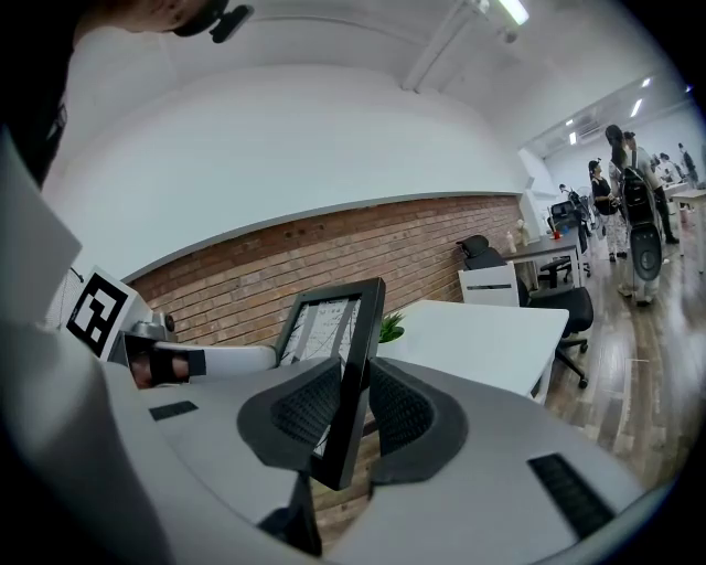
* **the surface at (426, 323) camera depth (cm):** 68.5
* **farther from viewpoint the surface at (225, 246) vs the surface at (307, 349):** surface at (225, 246)
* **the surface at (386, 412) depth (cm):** 8.3
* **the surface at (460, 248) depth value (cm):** 125.8
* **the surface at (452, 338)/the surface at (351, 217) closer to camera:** surface at (452, 338)
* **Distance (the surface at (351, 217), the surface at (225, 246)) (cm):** 74.7
